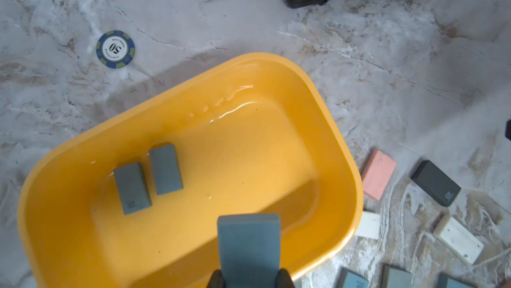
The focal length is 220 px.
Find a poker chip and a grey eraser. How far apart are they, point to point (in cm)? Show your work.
Poker chip: pixel (114, 46), depth ~ 23.6 cm
Grey eraser: pixel (127, 174), depth ~ 21.3 cm
Gap in the image plane ~ 13.0 cm
Depth gap = 23.6 - 21.3 = 2.3 cm
Distance = sqrt(gap in the image plane**2 + depth gap**2) = sqrt(13.0**2 + 2.3**2) = 13.2 cm
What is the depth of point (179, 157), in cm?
22.6
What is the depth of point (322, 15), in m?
0.254
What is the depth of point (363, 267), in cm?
23.0
